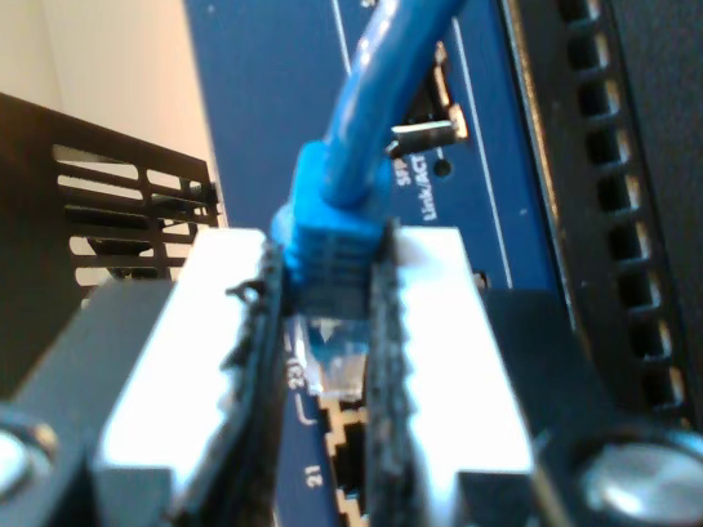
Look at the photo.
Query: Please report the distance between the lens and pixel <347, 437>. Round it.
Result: Its depth is about 11 cm.
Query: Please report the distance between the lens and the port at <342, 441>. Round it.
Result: Its depth is about 11 cm.
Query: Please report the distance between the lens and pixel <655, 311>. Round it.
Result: Its depth is about 9 cm.
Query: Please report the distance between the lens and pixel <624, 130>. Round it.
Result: Its depth is about 9 cm.
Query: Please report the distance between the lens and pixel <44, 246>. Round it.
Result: Its depth is about 34 cm.
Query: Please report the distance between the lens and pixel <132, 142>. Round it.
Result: Its depth is about 45 cm.
